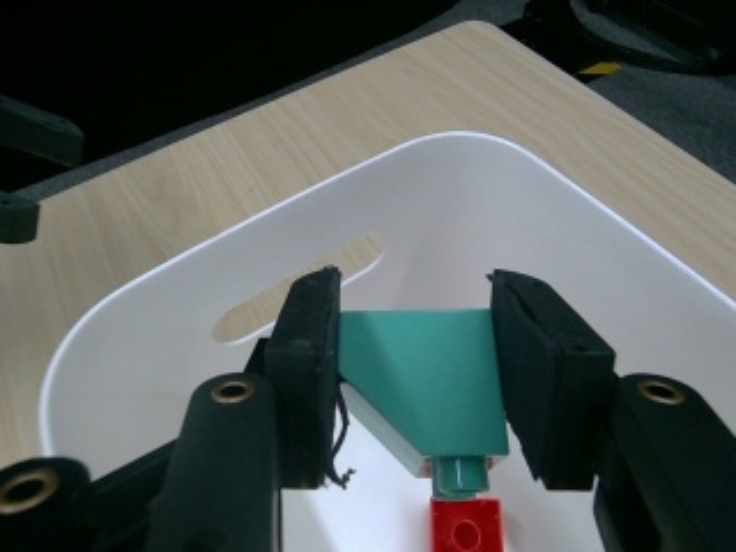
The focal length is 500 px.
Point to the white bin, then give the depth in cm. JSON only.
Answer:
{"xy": [573, 231], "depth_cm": 18.0}

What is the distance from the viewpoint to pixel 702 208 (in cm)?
34.8

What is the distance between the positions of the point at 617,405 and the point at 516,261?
0.153 metres

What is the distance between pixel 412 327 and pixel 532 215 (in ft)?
0.371

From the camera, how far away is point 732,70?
1.368 m

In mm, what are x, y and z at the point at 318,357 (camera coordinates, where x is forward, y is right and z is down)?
(72, -7, 12)

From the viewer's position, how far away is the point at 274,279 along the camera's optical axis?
19.7 cm

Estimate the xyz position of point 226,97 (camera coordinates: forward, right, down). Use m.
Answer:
(0.814, -0.230, -0.291)

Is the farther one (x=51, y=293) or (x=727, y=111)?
(x=727, y=111)

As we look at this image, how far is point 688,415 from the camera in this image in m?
0.063

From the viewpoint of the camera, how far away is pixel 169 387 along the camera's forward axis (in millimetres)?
198

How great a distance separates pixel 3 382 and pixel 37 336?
0.033m

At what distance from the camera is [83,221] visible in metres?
0.382

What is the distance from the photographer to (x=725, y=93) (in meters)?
1.343

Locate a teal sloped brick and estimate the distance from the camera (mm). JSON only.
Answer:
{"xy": [426, 385], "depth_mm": 95}

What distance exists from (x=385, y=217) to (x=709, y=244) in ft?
0.830

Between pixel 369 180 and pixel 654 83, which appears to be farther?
pixel 654 83

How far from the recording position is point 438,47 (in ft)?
1.580
